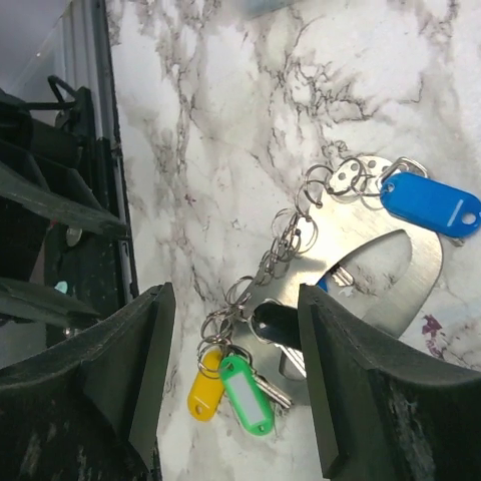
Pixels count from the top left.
Query: Going 10 centimeters along the direction the fingers point: short of the blue-headed key near <433, 205> still?
Result: Nope.
Query: How far are the pincers' tips from the yellow-headed key near <206, 393>? Answer in a sentence.
Result: The distance separating the yellow-headed key near <206, 393> from the fingertips is 13.3 centimeters.
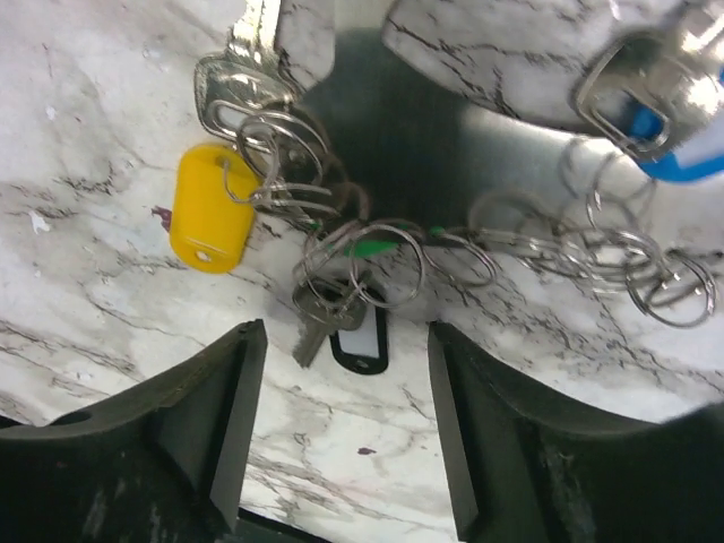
Query: How far are the pincers' tips from the keys near <320, 308>? Answer in a sentence.
Result: The distance separating the keys near <320, 308> from the fingertips is 1.2 centimeters.
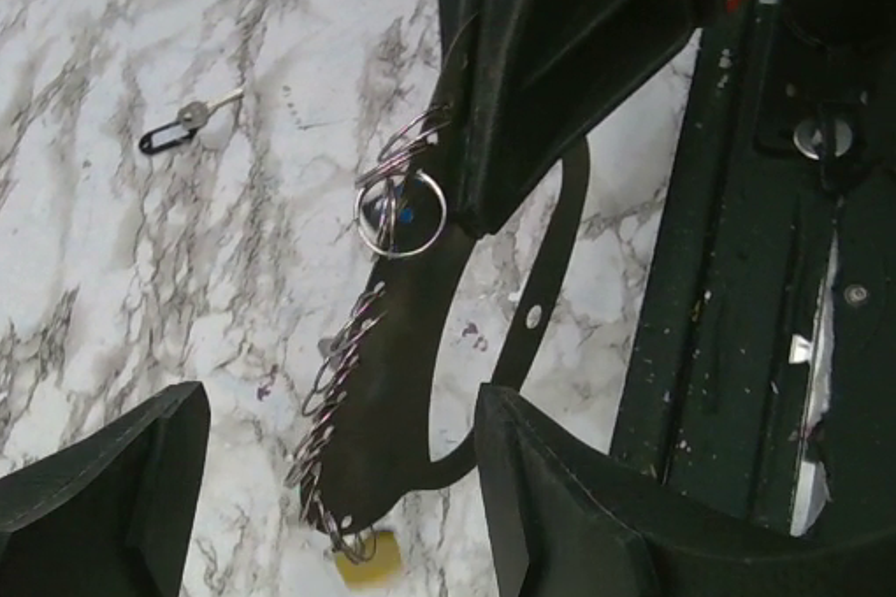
Query: How far are the pincers' tips from the small dark metal clip near <173, 132>? Answer in a sentence.
Result: The distance separating the small dark metal clip near <173, 132> from the fingertips is 42.7 centimeters.
